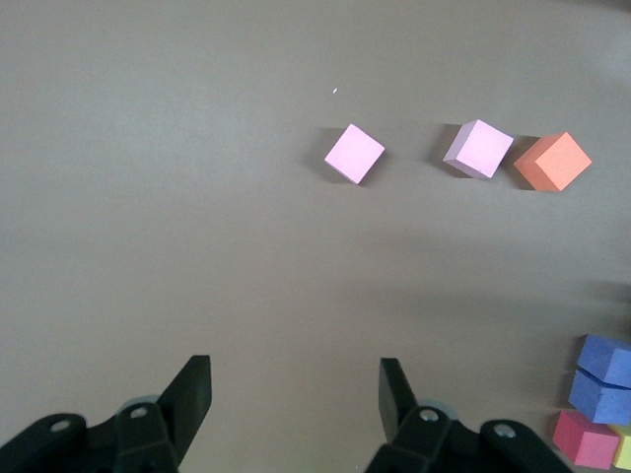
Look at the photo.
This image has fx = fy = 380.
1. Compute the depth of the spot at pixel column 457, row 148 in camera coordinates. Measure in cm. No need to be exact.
Approx. 56 centimeters
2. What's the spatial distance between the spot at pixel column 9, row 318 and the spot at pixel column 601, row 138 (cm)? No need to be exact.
Approx. 101 centimeters
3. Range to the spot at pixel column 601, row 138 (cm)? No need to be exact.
Approx. 60 centimeters
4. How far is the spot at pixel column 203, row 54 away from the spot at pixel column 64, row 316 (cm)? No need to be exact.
Approx. 48 centimeters
